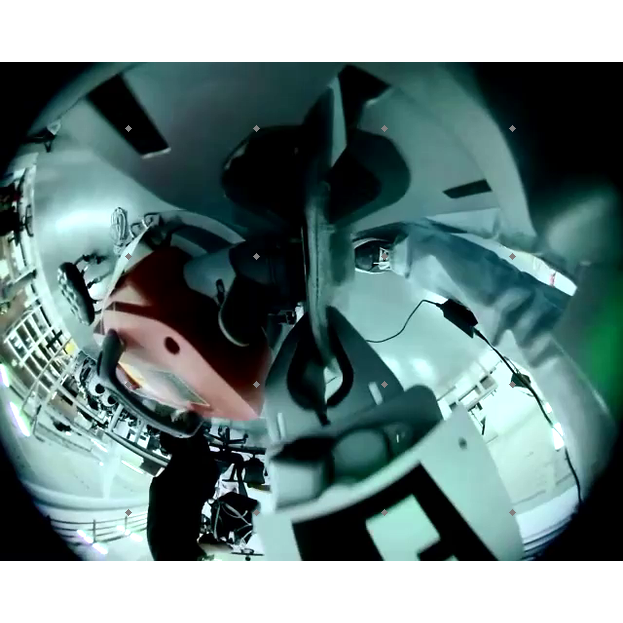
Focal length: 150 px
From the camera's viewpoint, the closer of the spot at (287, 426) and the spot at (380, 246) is the spot at (287, 426).
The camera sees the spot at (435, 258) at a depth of 0.295 meters.
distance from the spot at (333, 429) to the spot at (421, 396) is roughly 0.065 meters
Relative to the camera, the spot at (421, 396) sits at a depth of 0.079 meters.
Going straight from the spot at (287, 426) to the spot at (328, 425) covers 0.032 meters.
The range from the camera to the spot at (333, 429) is 0.085 meters.
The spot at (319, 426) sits 0.091 meters from the camera.
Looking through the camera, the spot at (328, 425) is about 0.090 meters away.
